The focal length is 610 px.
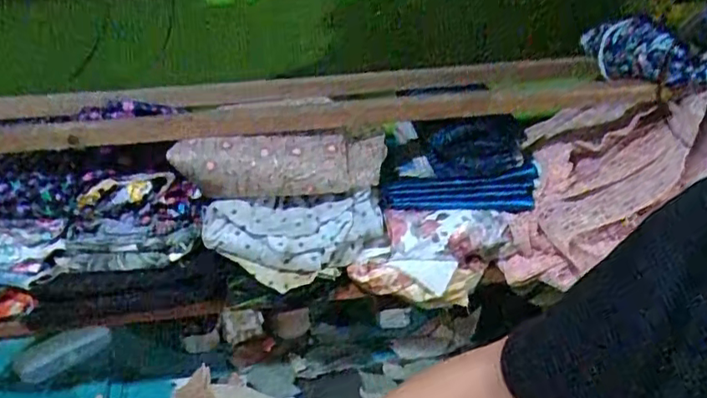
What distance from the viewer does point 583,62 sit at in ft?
2.72

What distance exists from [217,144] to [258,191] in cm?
7.4

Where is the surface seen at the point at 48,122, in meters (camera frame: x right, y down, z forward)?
(-0.342, -0.086, 0.681)

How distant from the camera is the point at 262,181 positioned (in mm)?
682

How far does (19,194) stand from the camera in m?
0.66

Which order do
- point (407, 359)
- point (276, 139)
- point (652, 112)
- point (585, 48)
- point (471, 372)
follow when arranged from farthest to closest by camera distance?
1. point (407, 359)
2. point (585, 48)
3. point (652, 112)
4. point (276, 139)
5. point (471, 372)

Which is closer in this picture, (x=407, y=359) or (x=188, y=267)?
(x=188, y=267)

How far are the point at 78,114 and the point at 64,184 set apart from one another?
0.09 metres

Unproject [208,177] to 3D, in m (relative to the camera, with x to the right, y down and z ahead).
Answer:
(-0.160, -0.024, 0.672)

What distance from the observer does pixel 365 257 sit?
0.74 meters

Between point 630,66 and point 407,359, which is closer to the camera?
point 630,66

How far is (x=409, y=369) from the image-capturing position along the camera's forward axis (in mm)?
977

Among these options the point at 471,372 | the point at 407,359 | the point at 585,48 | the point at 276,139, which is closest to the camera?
the point at 471,372

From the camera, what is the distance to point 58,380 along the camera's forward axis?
1.00 meters

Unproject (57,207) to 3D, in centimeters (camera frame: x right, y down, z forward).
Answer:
(-33.2, 1.0, 68.0)

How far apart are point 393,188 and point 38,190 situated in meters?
0.40

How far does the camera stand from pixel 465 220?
732 mm

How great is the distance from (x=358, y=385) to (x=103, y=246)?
0.45m

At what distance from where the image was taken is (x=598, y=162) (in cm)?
75.8

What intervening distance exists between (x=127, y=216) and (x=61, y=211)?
2.88 inches

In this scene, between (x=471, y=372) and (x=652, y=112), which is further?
(x=652, y=112)

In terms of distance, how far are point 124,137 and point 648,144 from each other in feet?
2.04

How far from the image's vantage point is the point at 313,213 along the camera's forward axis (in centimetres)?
72.0
